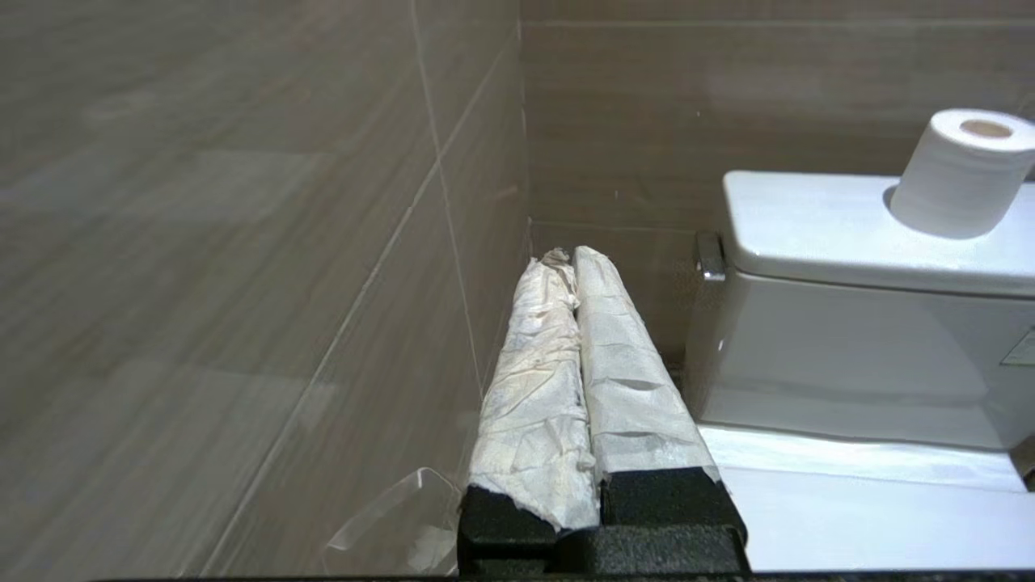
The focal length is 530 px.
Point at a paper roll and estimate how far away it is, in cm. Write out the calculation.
Location: (962, 170)
Edges: (933, 235), (999, 112)
Size in pixels = √((999 - 933)² + (235 - 112)²) = 140 px
True size ≈ 13.4 cm
Depth = focal length × true size / size in pixels = 530 × 13.4 / 140 = 50.7 cm
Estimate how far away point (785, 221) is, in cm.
58.3
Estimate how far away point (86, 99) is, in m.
0.15
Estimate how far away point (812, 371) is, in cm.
62.9
